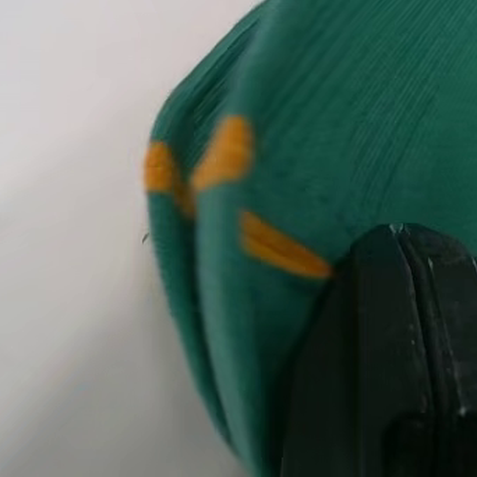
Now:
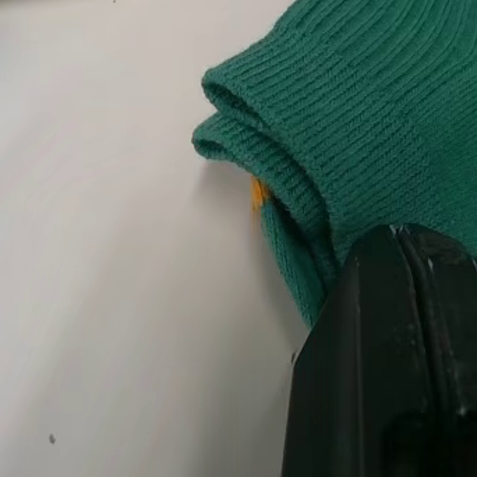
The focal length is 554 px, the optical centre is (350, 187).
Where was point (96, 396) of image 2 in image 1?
out of view
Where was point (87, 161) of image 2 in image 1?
[15, 33]
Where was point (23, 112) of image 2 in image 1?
out of view
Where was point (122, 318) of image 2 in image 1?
out of view
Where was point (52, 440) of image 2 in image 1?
out of view
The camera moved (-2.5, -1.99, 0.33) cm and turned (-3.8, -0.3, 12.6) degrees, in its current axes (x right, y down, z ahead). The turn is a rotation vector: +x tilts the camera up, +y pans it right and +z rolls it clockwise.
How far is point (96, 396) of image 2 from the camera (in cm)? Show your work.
In image 1: out of view, so can't triangulate
Depth: about 9.7 cm
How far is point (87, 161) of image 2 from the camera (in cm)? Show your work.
In image 1: (15, 33)
Lens distortion: small
With the camera's turn undone = (15, 33) rotated by (3.8, 0.3, -12.6) degrees = (-16, 72)
Shift in x = -16 - 87 = -103 px
Pixels from centre = -16 - 350 = -366 px
Depth = (focal length * move right - pixels from centre * move ahead) / shift = (554 * (-2.5) - (-366) * 0.33) / (-103) = (-1385 - (-120.78)) / (-103) = -1264.22 / (-103) = 12.3 cm
